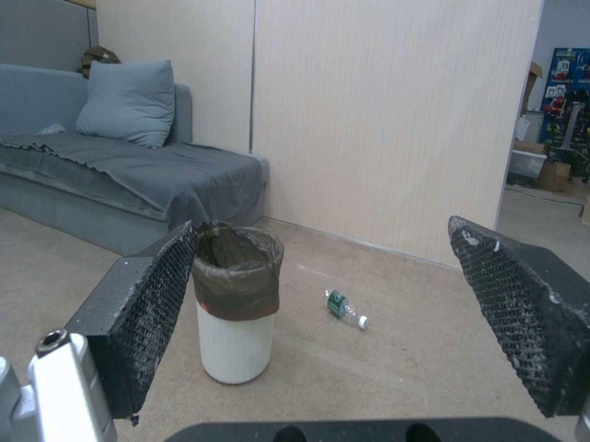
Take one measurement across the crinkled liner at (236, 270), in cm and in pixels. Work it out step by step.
True size: about 24.6 cm
Endpoints: (232, 319), (241, 227)
Size in the image = sqrt((241 - 232)^2 + (319 - 227)^2) = 92 px
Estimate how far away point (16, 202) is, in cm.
154.2
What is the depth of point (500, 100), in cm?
130.1
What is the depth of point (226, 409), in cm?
71.7
